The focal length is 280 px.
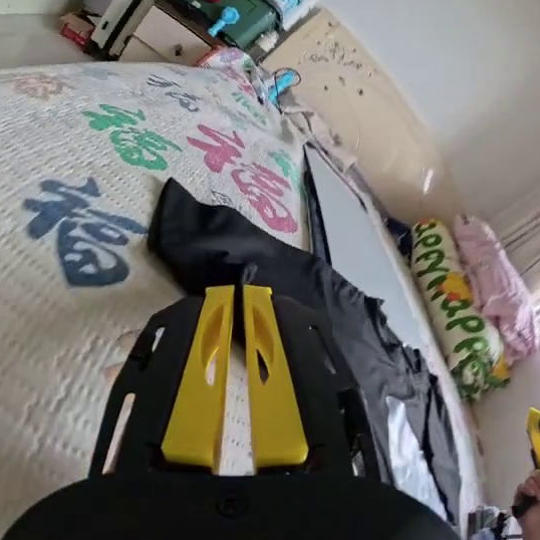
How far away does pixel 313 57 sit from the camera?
1.750 metres

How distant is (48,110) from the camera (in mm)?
223

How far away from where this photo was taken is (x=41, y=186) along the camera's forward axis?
6.94 inches

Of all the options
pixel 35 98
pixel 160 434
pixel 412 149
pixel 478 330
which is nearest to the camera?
pixel 160 434

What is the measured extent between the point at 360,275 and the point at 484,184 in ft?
8.498

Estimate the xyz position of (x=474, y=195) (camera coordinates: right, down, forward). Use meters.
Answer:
(1.985, -0.728, 2.307)

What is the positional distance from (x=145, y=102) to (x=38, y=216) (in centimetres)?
33.2

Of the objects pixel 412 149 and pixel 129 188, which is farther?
pixel 412 149

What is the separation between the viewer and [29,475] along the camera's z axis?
8.2 cm

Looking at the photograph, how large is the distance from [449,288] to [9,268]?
197.0 cm

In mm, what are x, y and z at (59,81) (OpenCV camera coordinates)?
(-275, -263, 264)

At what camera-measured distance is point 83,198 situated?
206mm

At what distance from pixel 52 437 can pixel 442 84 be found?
2.798 meters

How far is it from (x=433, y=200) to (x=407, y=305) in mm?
1872

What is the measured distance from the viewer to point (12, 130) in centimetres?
17.4

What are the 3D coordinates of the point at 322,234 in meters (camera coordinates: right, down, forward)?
(0.117, -0.078, 0.617)

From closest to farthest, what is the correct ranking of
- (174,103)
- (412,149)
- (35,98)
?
(35,98)
(174,103)
(412,149)

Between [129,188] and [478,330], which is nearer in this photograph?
[129,188]

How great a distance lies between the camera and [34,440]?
95 mm

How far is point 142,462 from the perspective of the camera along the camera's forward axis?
0.052 metres

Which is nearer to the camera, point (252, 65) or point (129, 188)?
point (129, 188)

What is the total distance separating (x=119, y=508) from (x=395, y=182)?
261.6cm

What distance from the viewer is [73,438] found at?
0.112 metres
